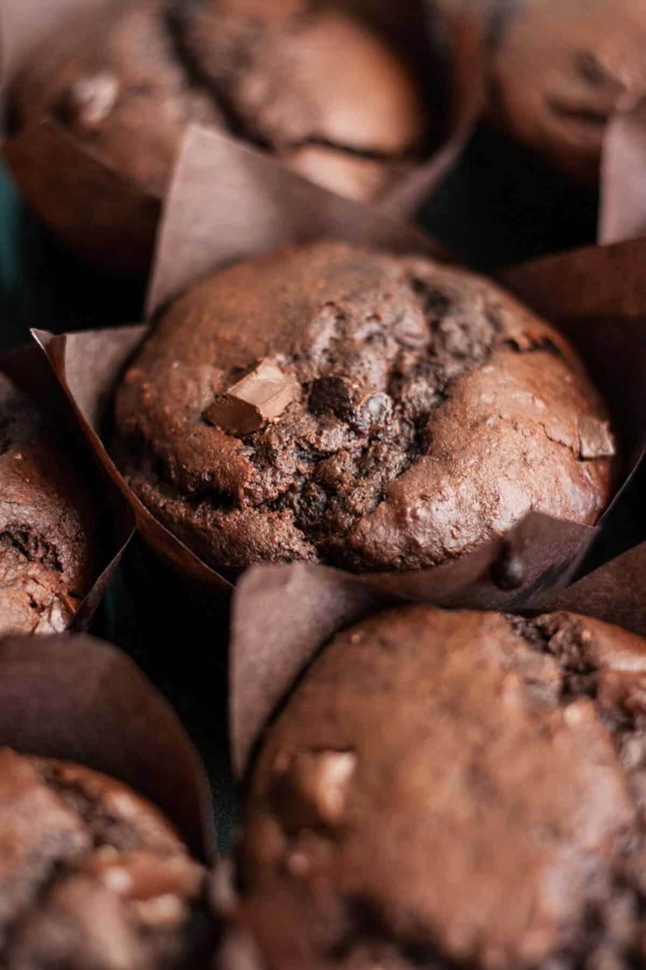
What's your best estimate of how long the chocolate chunk seen at (253, 400) is? In cm, please. Tell me briefly.
Answer:
It measures roughly 1.3 centimeters.
In the real world, how long is the chocolate muffin seen at (358, 413)? In cm, please. Tell me briefly.
Answer:
It's 7.0 centimeters long.
